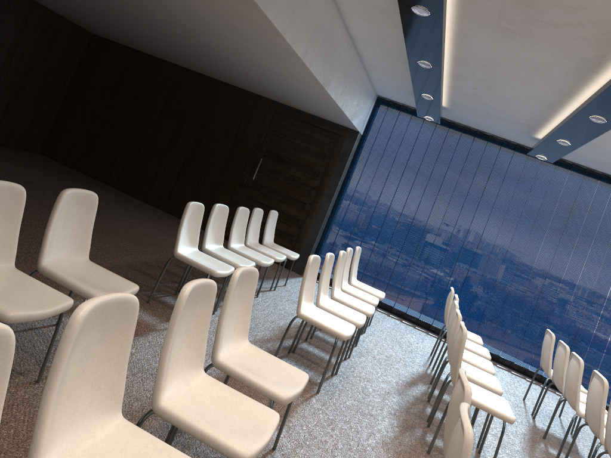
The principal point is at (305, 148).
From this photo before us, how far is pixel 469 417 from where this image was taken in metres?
4.80

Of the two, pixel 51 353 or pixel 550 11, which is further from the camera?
pixel 550 11

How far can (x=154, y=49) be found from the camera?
854 cm

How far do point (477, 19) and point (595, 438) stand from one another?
408 cm

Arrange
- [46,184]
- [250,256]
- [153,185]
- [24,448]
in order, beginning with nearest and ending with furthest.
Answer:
[24,448] → [250,256] → [46,184] → [153,185]

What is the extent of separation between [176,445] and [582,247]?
6.78 m

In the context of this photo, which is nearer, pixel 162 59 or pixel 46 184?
pixel 46 184

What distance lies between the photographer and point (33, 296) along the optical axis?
2523 mm

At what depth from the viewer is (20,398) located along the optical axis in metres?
2.48

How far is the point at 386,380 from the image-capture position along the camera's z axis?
490 centimetres

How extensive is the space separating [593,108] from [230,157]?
578 centimetres

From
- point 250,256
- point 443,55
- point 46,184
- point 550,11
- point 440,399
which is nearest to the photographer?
point 550,11

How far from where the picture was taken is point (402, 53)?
5.85 metres

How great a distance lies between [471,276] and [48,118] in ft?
25.7

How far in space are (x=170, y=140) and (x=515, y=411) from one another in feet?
21.4

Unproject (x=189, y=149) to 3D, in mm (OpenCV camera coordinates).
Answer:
(-2004, 19, 9030)

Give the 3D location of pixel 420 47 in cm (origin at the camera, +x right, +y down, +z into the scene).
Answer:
(102, -89, 463)

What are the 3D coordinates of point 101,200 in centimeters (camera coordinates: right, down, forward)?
(-305, 77, 781)

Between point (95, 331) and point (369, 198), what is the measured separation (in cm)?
693

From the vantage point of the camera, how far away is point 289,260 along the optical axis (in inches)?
328

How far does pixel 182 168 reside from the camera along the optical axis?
901 cm

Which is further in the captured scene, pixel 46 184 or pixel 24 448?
pixel 46 184

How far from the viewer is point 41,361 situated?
286cm
